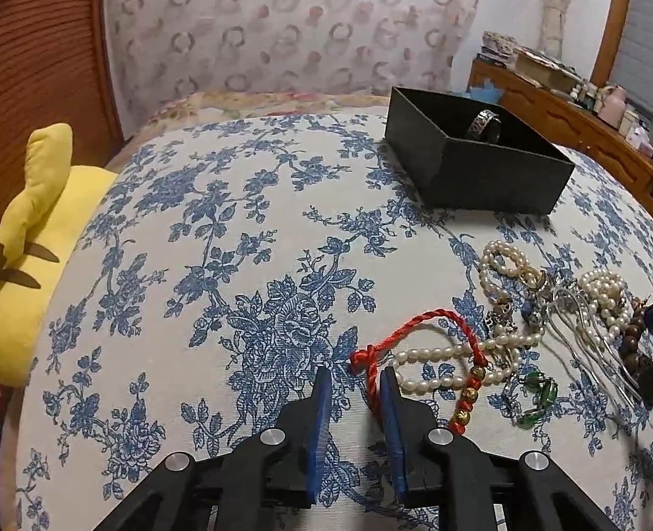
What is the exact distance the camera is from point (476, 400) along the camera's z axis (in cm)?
12.1

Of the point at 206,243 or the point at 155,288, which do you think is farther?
the point at 206,243

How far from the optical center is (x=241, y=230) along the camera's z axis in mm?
195

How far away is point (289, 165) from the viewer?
0.830 ft

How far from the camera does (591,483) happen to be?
83mm

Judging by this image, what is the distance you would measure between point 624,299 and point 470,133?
0.188 metres

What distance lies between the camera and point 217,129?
316 millimetres

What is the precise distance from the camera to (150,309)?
151 mm

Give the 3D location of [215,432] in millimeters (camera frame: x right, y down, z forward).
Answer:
(-47, 66, 110)

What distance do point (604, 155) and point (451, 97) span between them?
1375 mm

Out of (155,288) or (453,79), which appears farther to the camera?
(453,79)

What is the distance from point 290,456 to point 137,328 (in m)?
0.117

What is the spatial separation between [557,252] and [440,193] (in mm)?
106

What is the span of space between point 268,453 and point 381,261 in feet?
0.430

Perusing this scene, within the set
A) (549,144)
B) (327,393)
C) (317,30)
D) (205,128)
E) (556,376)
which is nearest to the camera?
(327,393)

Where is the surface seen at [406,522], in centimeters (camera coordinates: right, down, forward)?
(2.8, 9.5, 8.6)

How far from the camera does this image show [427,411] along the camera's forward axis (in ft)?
0.274

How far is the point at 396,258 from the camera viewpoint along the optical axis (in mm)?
182

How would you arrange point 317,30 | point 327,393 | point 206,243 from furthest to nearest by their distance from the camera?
1. point 317,30
2. point 206,243
3. point 327,393

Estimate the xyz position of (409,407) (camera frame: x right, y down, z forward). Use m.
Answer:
(0.025, 0.042, 0.085)

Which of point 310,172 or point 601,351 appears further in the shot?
point 310,172

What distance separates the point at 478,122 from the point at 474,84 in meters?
2.188

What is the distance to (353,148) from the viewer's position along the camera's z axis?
282 millimetres
